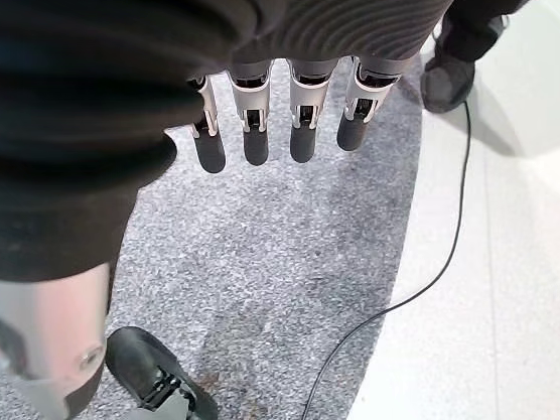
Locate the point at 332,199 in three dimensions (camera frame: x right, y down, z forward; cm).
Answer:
(10.5, -1.8, 63.4)

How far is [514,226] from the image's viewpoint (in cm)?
69.4

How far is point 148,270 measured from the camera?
513 mm

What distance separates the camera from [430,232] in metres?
0.648

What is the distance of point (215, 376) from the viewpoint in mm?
469

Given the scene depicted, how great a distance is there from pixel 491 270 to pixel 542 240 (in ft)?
0.537

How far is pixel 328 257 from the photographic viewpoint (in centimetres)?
58.2

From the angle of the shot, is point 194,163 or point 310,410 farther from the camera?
point 194,163

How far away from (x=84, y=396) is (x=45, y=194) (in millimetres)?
56

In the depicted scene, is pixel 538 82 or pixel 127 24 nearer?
pixel 127 24

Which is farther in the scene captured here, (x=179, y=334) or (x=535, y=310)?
(x=535, y=310)

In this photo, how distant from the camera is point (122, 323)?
0.474 meters

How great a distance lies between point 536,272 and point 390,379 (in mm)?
399

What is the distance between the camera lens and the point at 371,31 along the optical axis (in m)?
0.092

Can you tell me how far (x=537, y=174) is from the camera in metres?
0.768

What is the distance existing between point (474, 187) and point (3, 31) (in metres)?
0.822

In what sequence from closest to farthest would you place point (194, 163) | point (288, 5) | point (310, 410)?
point (288, 5)
point (310, 410)
point (194, 163)

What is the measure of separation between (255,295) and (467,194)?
51.5 cm

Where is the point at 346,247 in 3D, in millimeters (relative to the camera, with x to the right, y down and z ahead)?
(127, 72, 599)

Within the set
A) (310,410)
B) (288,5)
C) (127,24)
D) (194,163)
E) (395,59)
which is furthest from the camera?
(194,163)

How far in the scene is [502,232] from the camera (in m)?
0.681

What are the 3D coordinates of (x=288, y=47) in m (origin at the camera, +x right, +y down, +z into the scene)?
(0.003, -0.048, 0.099)

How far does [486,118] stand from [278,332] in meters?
0.732
